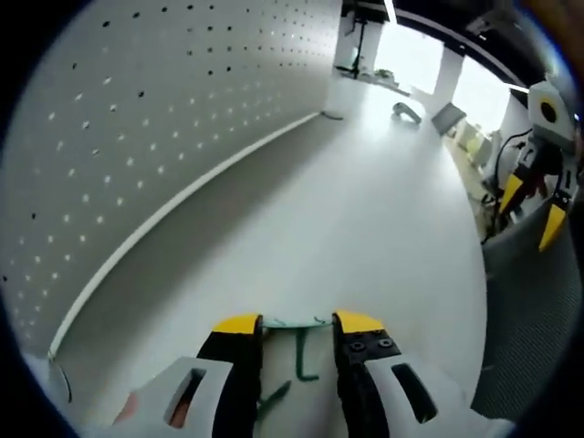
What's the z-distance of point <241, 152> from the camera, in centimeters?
25.2 centimeters
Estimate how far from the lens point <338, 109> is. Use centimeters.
46.5 centimeters
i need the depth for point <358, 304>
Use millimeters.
138 millimeters
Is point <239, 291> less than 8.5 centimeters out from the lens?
No
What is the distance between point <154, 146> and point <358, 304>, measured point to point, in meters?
0.221 meters
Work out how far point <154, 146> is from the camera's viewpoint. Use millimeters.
131 millimeters
